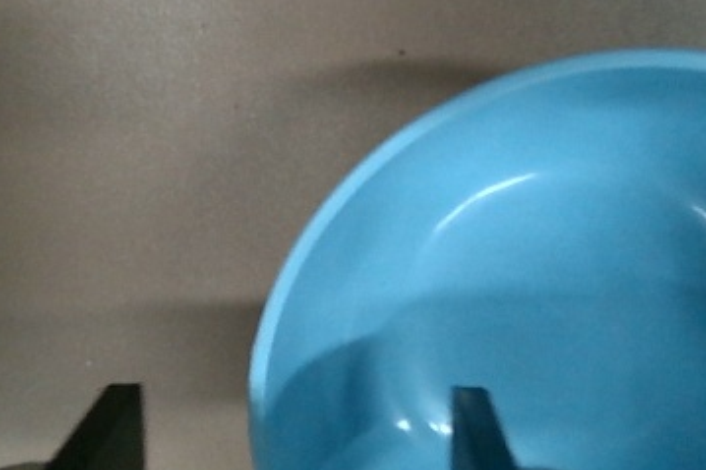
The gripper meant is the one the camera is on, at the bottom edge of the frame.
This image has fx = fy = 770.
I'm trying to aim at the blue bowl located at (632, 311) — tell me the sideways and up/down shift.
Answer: 0.080 m right / 0.024 m up
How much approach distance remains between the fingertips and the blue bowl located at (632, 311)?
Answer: approximately 0.021 m
